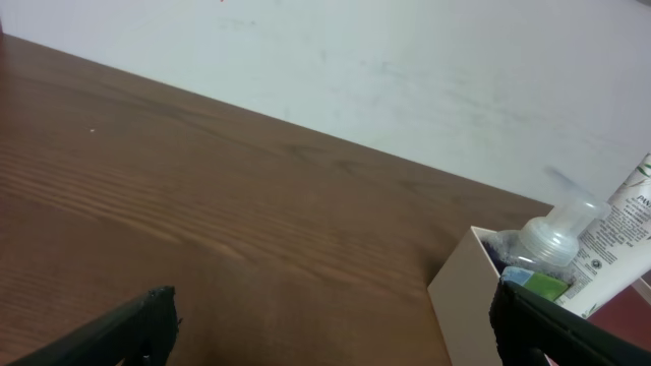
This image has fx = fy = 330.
The gap from the gripper tips to the bottle @ (x=550, y=236) is around 24 centimetres.
The gap from the gripper tips to the tube @ (x=615, y=244) is around 30 centimetres.
